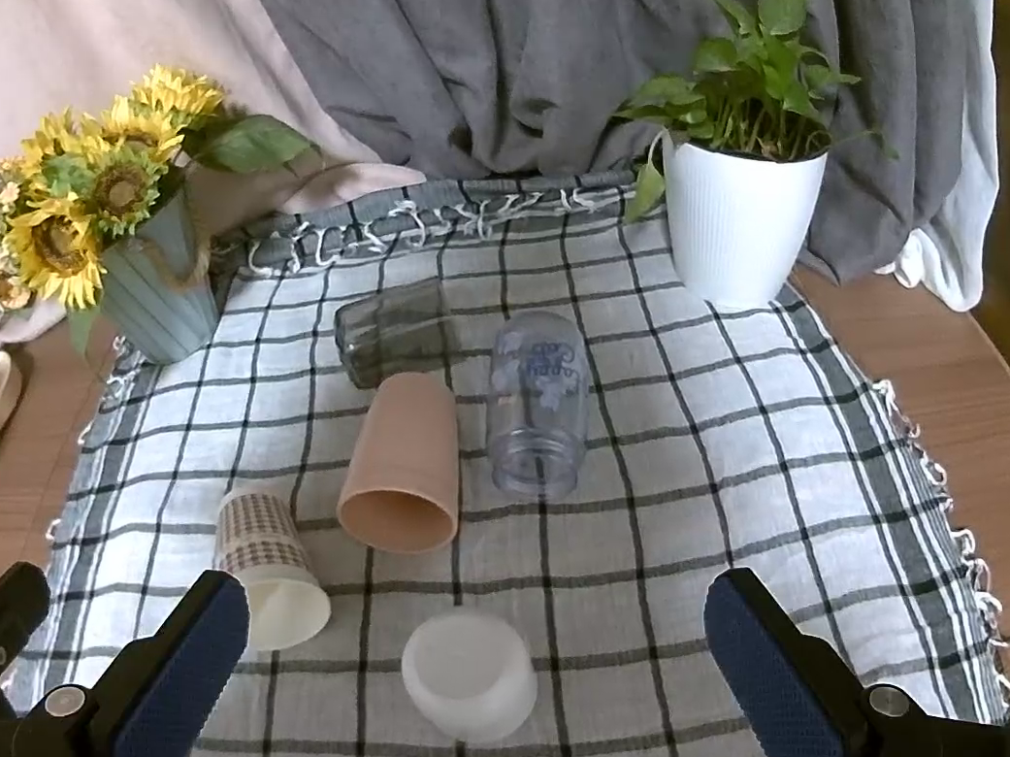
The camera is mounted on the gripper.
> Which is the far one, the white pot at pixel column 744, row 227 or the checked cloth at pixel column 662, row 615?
the white pot
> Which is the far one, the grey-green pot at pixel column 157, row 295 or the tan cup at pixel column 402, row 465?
the grey-green pot
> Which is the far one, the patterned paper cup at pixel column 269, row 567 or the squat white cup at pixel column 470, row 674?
the patterned paper cup
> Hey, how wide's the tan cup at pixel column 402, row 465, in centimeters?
6.9 centimeters
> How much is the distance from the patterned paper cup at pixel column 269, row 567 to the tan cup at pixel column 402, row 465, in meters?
0.100 meters
